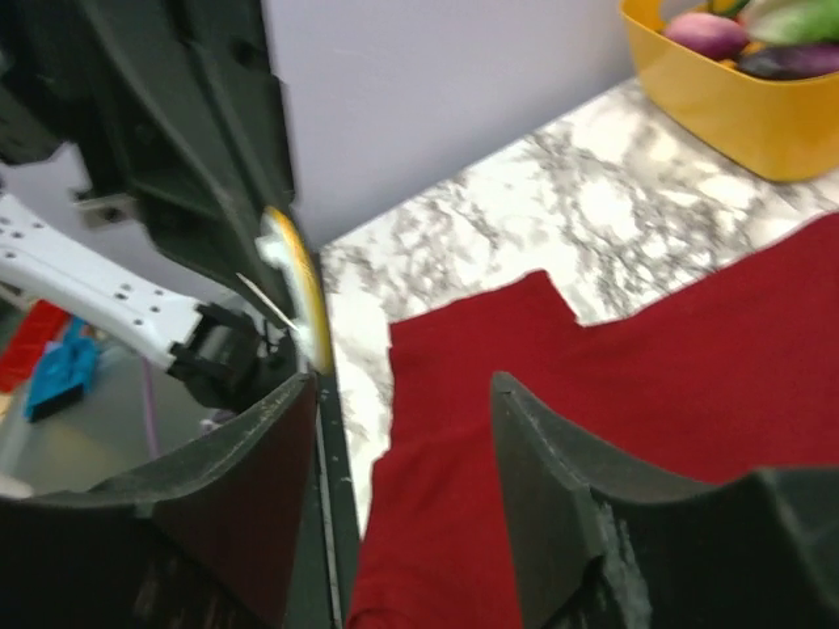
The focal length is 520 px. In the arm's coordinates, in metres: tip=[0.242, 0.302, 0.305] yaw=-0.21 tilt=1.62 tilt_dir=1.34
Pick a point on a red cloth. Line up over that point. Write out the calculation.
Red cloth: at (712, 385)
Going straight down, the gripper lands at: (577, 612)
Error right in the picture ≈ 0.135 m
Error up in the picture ≈ 0.143 m
Picture right, in the arm's axes = (cos(yaw), sin(yaw)) = (cos(-0.21), sin(-0.21)) = (0.978, -0.208)
Picture up, in the arm's axes = (-sin(yaw), cos(yaw)) = (0.208, 0.978)
Move = error right * picture right + error up * picture up = 0.135 * (0.978, -0.208) + 0.143 * (0.208, 0.978) = (0.162, 0.112) m
Goal = tip + move = (0.242, 0.302) + (0.162, 0.112) = (0.404, 0.414) m
Distance to move = sqrt(0.162^2 + 0.112^2) = 0.197 m
Already lined up (within 0.02 m)? 0.197 >= 0.02, so no
